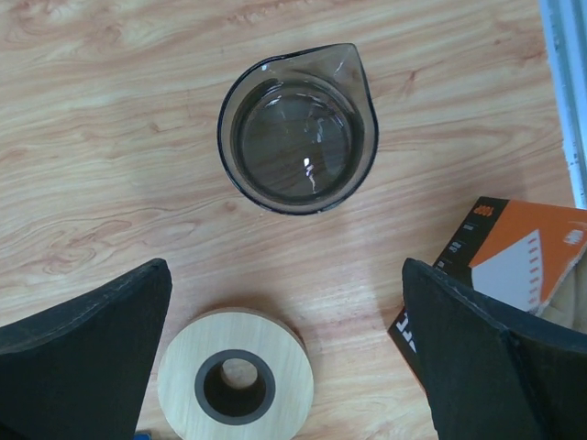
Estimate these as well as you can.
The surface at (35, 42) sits 29.2cm from the camera.
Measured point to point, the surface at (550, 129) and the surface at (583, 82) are 5.4cm apart.
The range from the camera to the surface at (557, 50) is 30.0cm.
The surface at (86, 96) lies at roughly 29.7cm from the camera.
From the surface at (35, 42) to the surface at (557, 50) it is 39.7cm.
